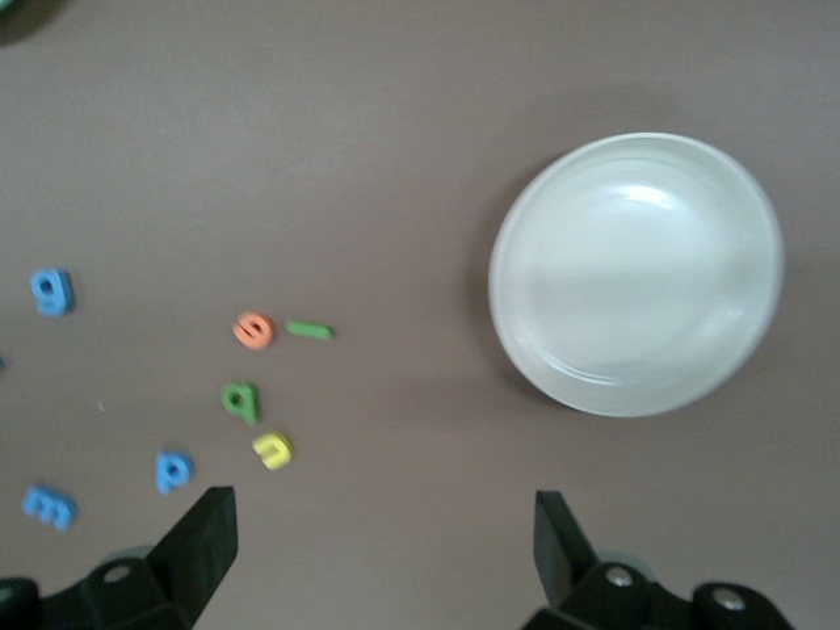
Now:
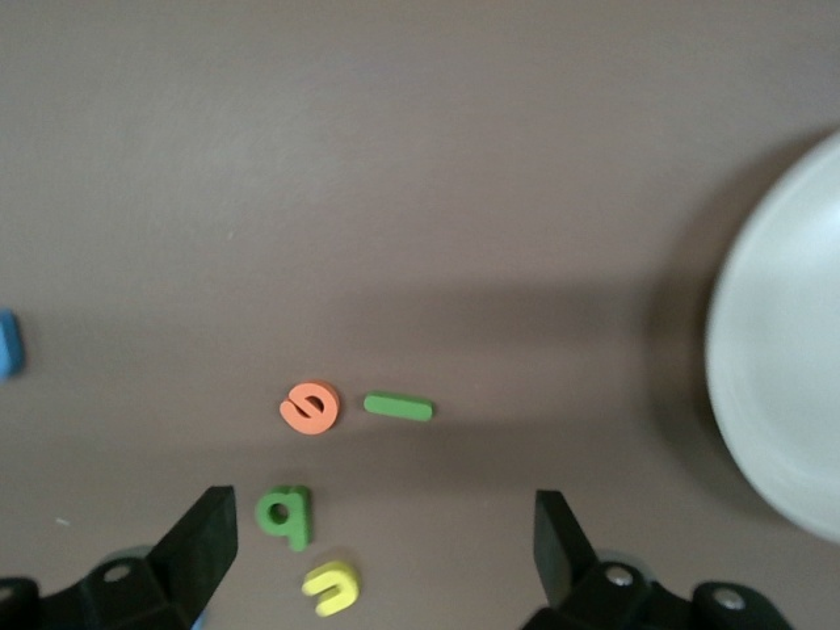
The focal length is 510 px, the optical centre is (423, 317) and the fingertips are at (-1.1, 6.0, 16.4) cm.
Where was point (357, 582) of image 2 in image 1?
[290, 447]
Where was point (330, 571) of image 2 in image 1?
[271, 439]
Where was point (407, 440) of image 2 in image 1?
[317, 352]
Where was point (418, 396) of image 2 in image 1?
[322, 323]
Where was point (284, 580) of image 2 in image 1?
[242, 444]
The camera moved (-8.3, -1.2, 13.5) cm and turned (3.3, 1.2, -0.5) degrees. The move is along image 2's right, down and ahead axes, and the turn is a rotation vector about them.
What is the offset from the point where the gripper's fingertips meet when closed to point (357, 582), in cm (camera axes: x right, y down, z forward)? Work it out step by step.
Same point in image 1: (290, 447)
Lens distortion: small
Corrected for the turn = (290, 447) rotated by (-3.3, -1.2, 0.5) degrees = (275, 478)
Disparity in y = 478 - 582 = -104 px
Pixels from centre = 478 - 317 = 161 px
Depth = (focal length · move down - pixels from centre · move ahead) / disparity = (510 · (-1.2) - 161 · 13.5) / (-104) = (-612 - 2173.5) / (-104) = -2785.5 / (-104) = 26.8 cm
Right of the camera = (x - centre x) · depth / focal length = (357 - 423) · 26.8 / 510 = -3.5 cm
Down from the camera = (y - centre y) · depth / focal length = (582 - 317) · 26.8 / 510 = 13.9 cm
From the fingertips = (right, down, depth) - fingertips = (-3.5, 13.9, 26.8) - (-1.1, 6.0, 16.4) = (-2.4, 7.9, 10.4) cm
Between the fingers? no
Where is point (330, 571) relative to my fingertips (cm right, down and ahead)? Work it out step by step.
Same point in image 1: (271, 439)
Lens distortion: small
Corrected for the turn = (271, 439) rotated by (-3.3, -1.2, 0.5) degrees = (256, 470)
Disparity in y = 470 - 571 = -101 px
Pixels from centre = 470 - 317 = 153 px
Depth = (focal length · move down - pixels from centre · move ahead) / disparity = (510 · (-1.2) - 153 · 13.5) / (-101) = (-612 - 2065.5) / (-101) = -2677.5 / (-101) = 26.5 cm
Right of the camera ≈ -4.9 cm
Down from the camera ≈ 13.4 cm
From the fingertips = (right, down, depth) - fingertips = (-4.9, 13.4, 26.5) - (-1.1, 6.0, 16.4) = (-3.8, 7.4, 10.1) cm
Between the fingers? no
